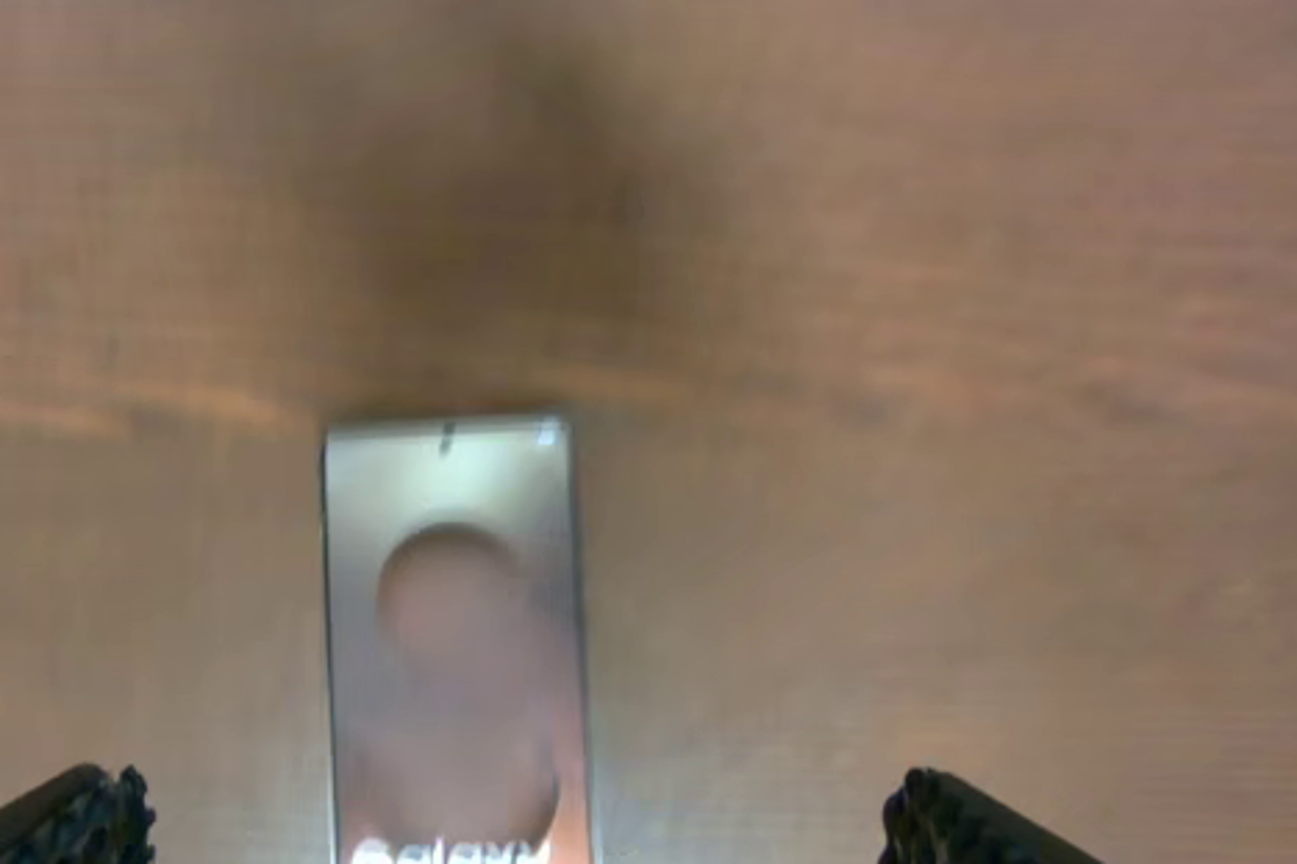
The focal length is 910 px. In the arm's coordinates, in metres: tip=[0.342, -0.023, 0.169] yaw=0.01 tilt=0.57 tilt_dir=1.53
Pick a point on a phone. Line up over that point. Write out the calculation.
Phone: at (456, 693)
Spot straight below the gripper: (493, 680)
Error right in the picture: about -0.010 m
Error up in the picture: about -0.003 m
Picture right, in the arm's axes = (cos(yaw), sin(yaw)) = (cos(0.01), sin(0.01)) = (1.000, 0.010)
Picture up, in the arm's axes = (-sin(yaw), cos(yaw)) = (-0.010, 1.000)
Move = error right * picture right + error up * picture up = -0.010 * (1.000, 0.010) + (-0.003) * (-0.010, 1.000) = (-0.010, -0.003) m
Goal = tip + move = (0.342, -0.023) + (-0.010, -0.003) = (0.332, -0.026) m
Length of the move = sqrt((-0.010)^2 + (-0.003)^2) = 0.010 m
Lined up before the move (within 0.02 m)? 0.010 < 0.02, so yes
